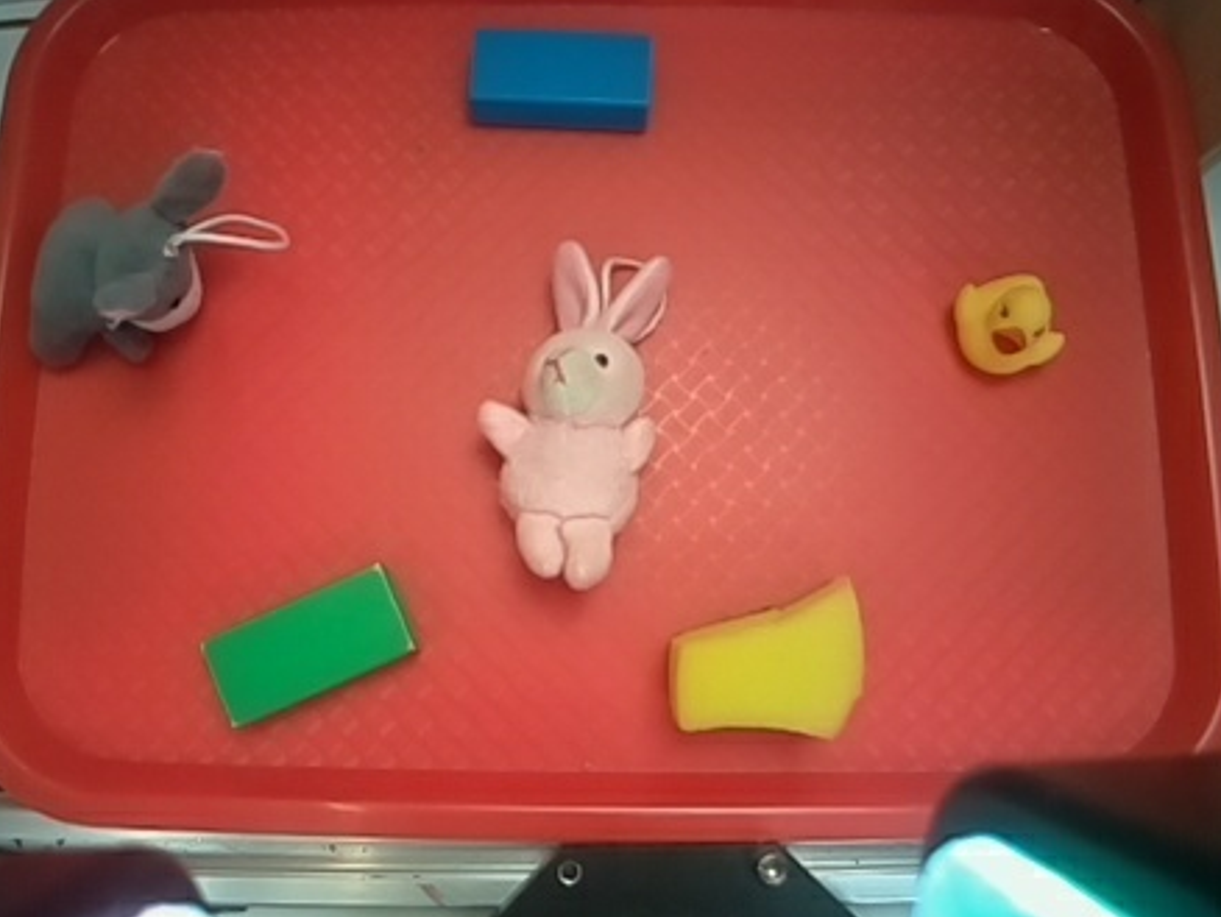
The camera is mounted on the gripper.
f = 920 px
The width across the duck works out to 3 cm.
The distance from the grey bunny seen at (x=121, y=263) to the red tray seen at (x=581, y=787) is 21 cm.
